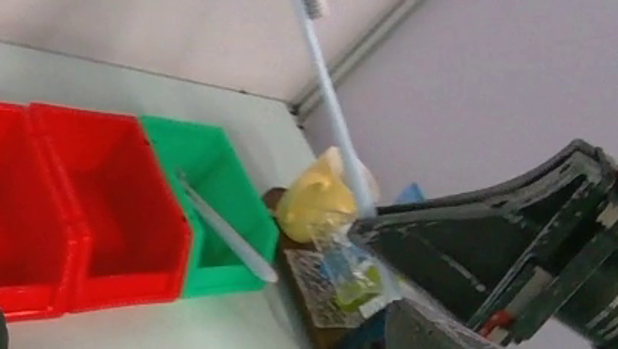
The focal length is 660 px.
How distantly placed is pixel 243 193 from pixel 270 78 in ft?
1.21

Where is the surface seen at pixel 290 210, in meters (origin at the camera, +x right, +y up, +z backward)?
(-0.025, -0.042, -0.769)

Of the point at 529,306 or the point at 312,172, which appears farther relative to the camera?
the point at 312,172

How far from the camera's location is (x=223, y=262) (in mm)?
693

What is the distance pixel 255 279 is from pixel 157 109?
27.8 cm

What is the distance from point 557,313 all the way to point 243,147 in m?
0.62

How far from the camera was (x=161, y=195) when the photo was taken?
60.2 centimetres

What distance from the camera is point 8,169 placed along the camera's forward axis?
541 mm

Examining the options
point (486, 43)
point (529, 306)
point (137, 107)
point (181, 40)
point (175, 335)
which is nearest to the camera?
point (529, 306)

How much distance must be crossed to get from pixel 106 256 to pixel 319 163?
0.26 meters

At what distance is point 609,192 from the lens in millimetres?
317

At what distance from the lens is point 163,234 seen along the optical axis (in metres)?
0.60

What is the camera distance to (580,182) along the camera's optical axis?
323 mm

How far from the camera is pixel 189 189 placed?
2.394 feet

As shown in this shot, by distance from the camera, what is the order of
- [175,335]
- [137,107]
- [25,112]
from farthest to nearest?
[137,107]
[175,335]
[25,112]

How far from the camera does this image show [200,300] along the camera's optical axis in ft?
2.16

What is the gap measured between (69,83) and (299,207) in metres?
0.30

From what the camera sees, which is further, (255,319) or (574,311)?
(255,319)

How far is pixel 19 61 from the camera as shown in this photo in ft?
2.29

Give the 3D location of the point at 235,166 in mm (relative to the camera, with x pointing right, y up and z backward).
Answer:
(-82, 9, -715)

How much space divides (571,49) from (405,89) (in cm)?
22.7

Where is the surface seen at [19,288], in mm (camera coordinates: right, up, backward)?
(-217, -85, -462)

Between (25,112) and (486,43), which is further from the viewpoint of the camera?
(486,43)
